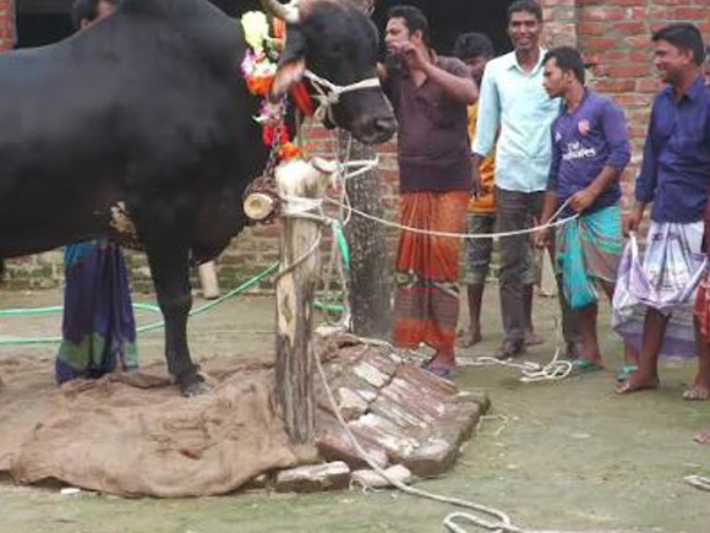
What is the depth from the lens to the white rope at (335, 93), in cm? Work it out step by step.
Opposite edges: (303, 76), (380, 82)
Physical span parallel to the image plane: about 32.4 cm
Span in the image = sqrt((380 - 303)^2 + (82 - 76)^2) = 77 px
Focal length: about 1380 px
Depth = focal length * physical span / span in the image = 1380 * 32.4 / 77 = 580.7 cm
